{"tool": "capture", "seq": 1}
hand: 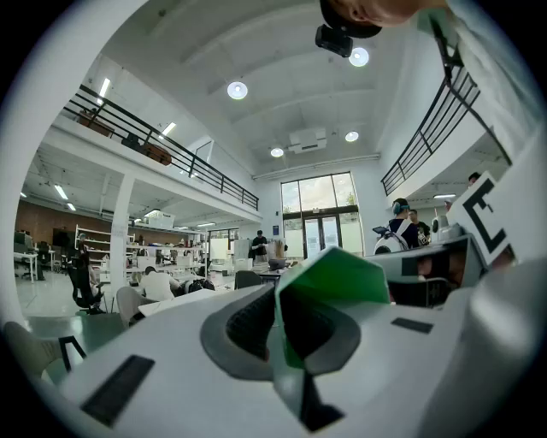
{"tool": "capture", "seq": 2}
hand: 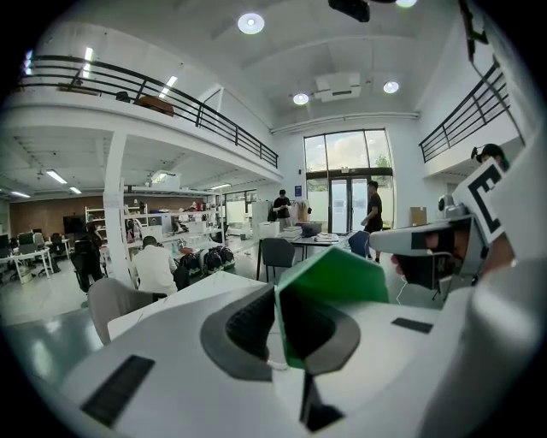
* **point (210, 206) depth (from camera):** 2.83 m
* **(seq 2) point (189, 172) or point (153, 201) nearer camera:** Point (189, 172)
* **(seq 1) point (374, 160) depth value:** 4.98 m
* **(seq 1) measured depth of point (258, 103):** 3.75 m
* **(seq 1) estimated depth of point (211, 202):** 3.48 m
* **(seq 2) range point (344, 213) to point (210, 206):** 4.68 m
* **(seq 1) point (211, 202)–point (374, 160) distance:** 7.26 m
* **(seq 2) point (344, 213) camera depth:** 4.70 m
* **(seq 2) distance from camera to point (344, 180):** 4.63 m
